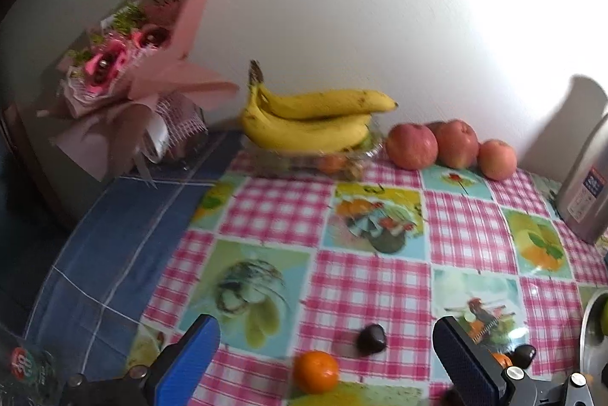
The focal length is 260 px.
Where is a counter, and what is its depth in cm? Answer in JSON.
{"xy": [363, 281], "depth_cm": 25.7}
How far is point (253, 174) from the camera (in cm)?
36.8
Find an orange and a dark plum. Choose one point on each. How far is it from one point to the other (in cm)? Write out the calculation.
Orange: at (316, 371), depth ≈ 17.7 cm
Dark plum: at (371, 339), depth ≈ 20.3 cm
Difference across the image ≈ 4.8 cm
Depth difference = 20.3 - 17.7 = 2.6 cm
Straight-line distance = sqrt(difference across the image^2 + depth difference^2) = sqrt(4.8^2 + 2.6^2) = 5.5 cm
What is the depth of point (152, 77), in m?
0.202
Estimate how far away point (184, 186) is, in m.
0.358
